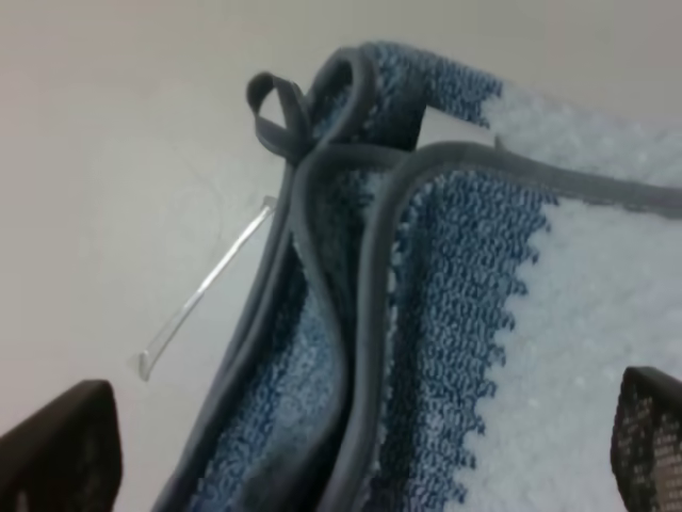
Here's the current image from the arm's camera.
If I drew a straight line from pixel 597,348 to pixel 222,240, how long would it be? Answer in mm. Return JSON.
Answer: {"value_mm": 147}
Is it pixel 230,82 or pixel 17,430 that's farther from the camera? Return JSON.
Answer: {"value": "pixel 230,82"}
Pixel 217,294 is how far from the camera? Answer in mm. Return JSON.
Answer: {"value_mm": 247}
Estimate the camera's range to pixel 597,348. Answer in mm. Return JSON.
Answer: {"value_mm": 153}
